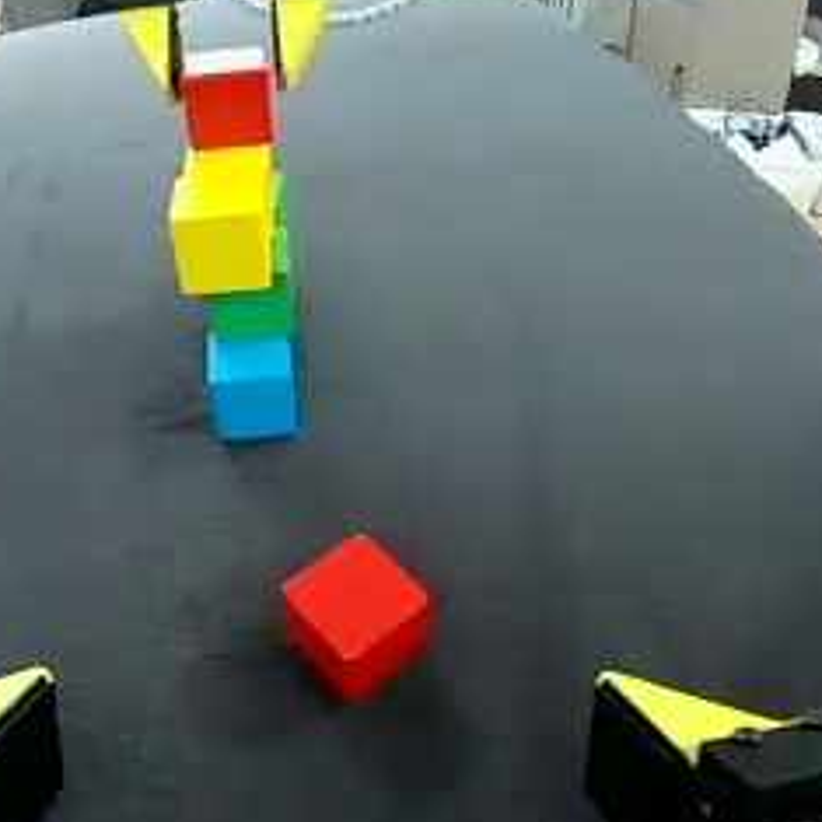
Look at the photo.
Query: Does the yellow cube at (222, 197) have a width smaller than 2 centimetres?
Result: No
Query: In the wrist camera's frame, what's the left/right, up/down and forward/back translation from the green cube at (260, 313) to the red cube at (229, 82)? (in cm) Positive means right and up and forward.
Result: (-1.1, +8.1, -2.2)
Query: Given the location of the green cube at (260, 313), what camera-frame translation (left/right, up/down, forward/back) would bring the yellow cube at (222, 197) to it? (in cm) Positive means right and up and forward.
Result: (+1.0, -3.4, +3.2)
